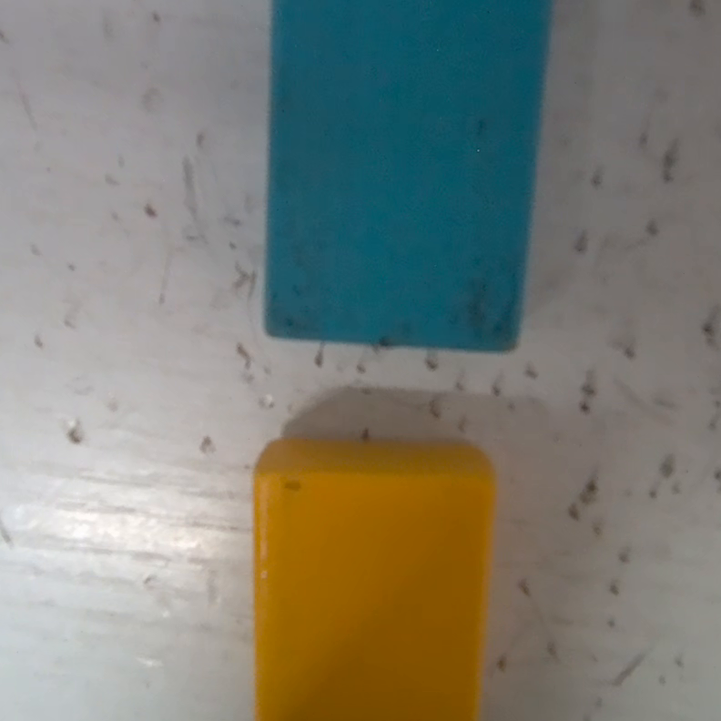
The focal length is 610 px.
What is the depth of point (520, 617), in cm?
9.2
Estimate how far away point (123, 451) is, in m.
0.089
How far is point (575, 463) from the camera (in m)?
0.087
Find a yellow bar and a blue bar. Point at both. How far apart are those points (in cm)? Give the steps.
Yellow bar: pixel (370, 596), depth ~ 7.3 cm
Blue bar: pixel (403, 114), depth ~ 6.6 cm
Gap across the image ~ 5.0 cm
Depth gap = 7.3 - 6.6 = 0.7 cm
Distance = sqrt(gap across the image**2 + depth gap**2) = sqrt(5.0**2 + 0.7**2) = 5.0 cm
